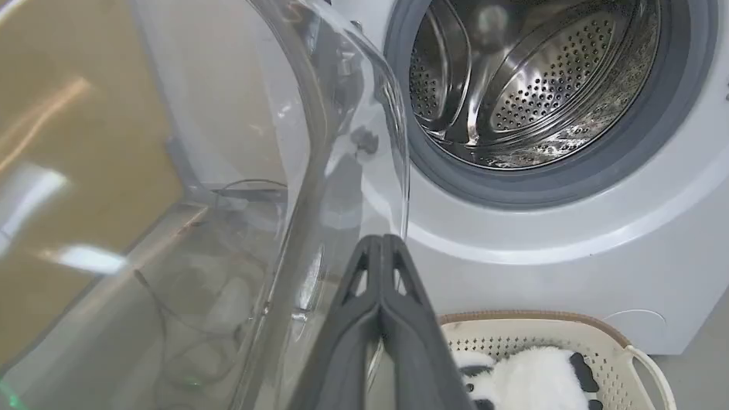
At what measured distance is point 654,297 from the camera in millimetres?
508

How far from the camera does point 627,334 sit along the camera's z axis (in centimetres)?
55.6

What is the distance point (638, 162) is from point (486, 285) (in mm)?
251

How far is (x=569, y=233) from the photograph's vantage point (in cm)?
48.8

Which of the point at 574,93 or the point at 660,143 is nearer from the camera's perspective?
the point at 660,143

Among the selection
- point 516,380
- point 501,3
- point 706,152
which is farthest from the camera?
point 501,3

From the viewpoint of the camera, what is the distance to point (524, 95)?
760 mm

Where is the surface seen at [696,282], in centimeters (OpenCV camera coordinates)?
(46.4, 10.8, 48.4)

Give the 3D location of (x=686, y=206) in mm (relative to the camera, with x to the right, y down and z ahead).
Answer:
(391, 1, 427)

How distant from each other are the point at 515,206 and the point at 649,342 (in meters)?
0.347

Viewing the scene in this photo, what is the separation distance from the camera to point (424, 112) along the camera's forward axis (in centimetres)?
81.8

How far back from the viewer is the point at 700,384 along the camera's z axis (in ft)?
1.815

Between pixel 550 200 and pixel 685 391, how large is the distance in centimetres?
42.3

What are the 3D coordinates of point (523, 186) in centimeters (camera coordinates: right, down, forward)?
(20.6, -2.5, 47.8)

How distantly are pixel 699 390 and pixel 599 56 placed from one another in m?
0.590

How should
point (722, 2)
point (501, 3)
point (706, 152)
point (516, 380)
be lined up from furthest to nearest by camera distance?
point (501, 3) → point (516, 380) → point (706, 152) → point (722, 2)

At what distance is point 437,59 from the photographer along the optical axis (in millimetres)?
760

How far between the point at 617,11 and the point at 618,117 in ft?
0.936

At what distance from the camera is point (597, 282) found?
1.663 ft

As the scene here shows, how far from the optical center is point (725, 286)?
47.8cm

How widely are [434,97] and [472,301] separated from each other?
44.4cm

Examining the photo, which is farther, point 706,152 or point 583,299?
point 583,299

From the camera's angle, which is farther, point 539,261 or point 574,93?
point 574,93
